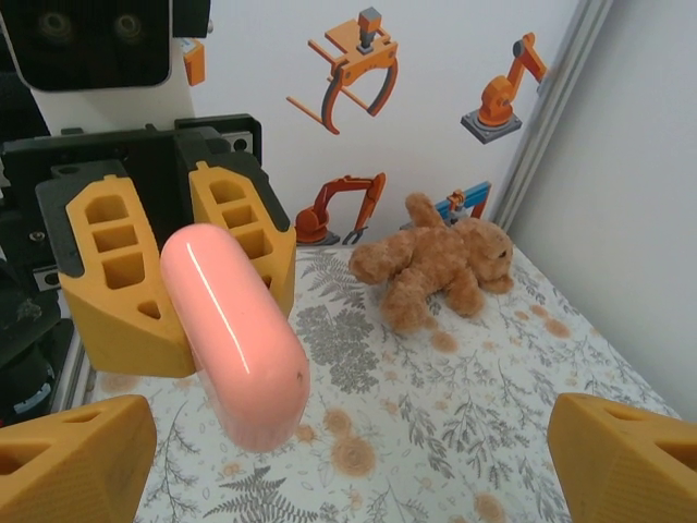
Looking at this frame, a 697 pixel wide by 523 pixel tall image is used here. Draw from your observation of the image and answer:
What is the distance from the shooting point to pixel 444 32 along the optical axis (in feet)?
2.116

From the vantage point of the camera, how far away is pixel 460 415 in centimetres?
50.7

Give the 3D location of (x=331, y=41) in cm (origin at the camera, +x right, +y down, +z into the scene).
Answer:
(-2.6, -31.3, 61.1)

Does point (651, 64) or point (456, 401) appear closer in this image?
point (456, 401)

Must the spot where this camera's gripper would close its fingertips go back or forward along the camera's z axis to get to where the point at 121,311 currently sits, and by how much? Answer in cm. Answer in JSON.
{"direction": "forward", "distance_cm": 1.8}

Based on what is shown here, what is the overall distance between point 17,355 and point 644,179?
81.0 cm

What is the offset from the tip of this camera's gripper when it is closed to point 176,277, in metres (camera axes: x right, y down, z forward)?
(-0.044, -0.030, 0.013)

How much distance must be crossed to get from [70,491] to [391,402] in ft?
1.532

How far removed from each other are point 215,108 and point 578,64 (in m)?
0.596

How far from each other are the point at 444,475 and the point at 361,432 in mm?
97

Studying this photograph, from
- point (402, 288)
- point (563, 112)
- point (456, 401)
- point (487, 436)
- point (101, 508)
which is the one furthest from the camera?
point (563, 112)

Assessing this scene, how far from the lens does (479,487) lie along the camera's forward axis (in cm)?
43.9

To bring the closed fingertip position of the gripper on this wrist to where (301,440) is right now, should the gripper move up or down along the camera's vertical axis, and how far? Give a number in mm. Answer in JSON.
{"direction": "down", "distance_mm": 155}

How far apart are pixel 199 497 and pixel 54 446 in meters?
0.377

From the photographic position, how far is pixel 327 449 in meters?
0.445

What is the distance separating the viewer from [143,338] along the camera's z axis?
113 millimetres

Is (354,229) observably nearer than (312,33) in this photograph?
No

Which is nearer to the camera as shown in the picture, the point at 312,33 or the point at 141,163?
the point at 141,163

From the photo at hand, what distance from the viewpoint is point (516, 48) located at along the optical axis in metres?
0.691

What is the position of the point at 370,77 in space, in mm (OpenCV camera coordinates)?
(33, -281, 659)

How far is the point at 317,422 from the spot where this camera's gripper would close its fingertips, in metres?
0.404

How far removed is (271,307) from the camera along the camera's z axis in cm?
10.1

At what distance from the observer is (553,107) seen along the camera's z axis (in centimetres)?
75.5

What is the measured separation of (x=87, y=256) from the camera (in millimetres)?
117

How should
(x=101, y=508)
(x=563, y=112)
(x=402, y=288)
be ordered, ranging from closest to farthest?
(x=101, y=508)
(x=402, y=288)
(x=563, y=112)

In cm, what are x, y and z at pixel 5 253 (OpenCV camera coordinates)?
(-12.4, -0.3, 15.3)

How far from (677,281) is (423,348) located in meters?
0.375
